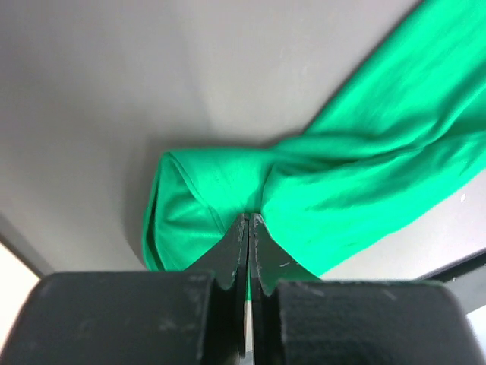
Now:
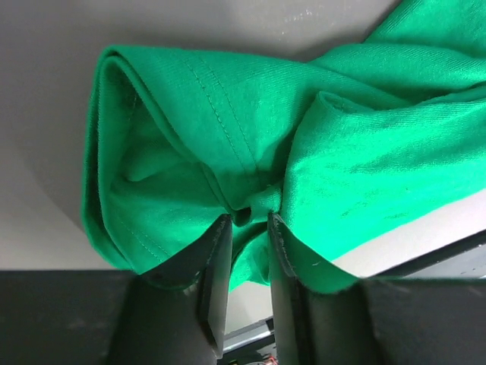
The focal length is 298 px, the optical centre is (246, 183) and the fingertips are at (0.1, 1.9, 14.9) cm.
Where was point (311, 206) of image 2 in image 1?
[283, 235]
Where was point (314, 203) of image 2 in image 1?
[284, 233]
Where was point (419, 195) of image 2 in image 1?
[361, 227]
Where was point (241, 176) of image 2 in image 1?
[233, 214]
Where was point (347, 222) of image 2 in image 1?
[313, 248]
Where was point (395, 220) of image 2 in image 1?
[351, 248]
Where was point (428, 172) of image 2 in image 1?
[358, 207]
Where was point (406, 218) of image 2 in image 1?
[360, 246]
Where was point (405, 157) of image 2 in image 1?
[339, 198]
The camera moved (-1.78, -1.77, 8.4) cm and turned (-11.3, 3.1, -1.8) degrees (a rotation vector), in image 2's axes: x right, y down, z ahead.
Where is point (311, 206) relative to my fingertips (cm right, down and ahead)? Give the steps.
Match in image 1: (283, 235)
Lens distortion: small
Without the rotation = (283, 235) rotated by (11.3, -3.1, 1.8) degrees = (266, 176)
Disparity in x = 266 - 311 = -45 px
Pixels from centre = 266 - 246 = 20 px
Depth = (focal length · move right - pixels from centre · move ahead) / disparity = (298 · (-1.78) - 20 · 8.4) / (-45) = (-530.44 - 168) / (-45) = -698.44 / (-45) = 15.5 cm
Right of the camera = (x - centre x) · depth / focal length = (311 - 246) · 15.5 / 298 = 3.4 cm
Down from the camera = (y - centre y) · depth / focal length = (206 - 183) · 15.5 / 298 = 1.2 cm
Offset = (right, down, depth) - fingertips = (3.4, 1.2, 15.5) - (0.1, 1.9, 14.9) = (3.3, -0.7, 0.6) cm
Would the fingertips close on that exact spot? maybe
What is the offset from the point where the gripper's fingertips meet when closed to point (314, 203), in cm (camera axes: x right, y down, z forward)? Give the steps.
Match in image 1: (284, 233)
Lens distortion: small
Without the rotation = (284, 233) rotated by (11.3, -3.1, 1.8) degrees = (267, 175)
Disparity in x = 267 - 314 = -47 px
Pixels from centre = 267 - 246 = 21 px
Depth = (focal length · move right - pixels from centre · move ahead) / disparity = (298 · (-1.78) - 21 · 8.4) / (-47) = (-530.44 - 176.4) / (-47) = -706.84 / (-47) = 15.0 cm
Right of the camera = (x - centre x) · depth / focal length = (314 - 246) · 15.0 / 298 = 3.4 cm
Down from the camera = (y - centre y) · depth / focal length = (203 - 183) · 15.0 / 298 = 1.0 cm
Offset = (right, down, depth) - fingertips = (3.4, 1.0, 15.0) - (0.1, 1.9, 14.9) = (3.3, -0.9, 0.1) cm
Would the fingertips close on that exact spot? maybe
